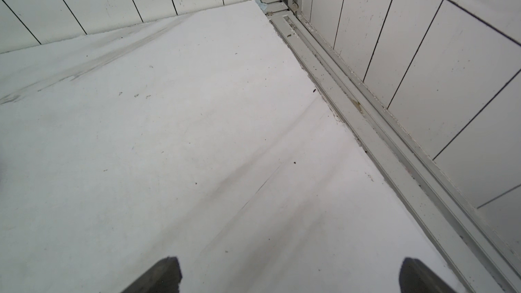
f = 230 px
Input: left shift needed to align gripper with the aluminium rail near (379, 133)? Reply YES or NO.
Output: NO
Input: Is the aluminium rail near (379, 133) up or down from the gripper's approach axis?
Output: Down.
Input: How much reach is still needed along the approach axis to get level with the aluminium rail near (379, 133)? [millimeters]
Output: 180 millimeters.
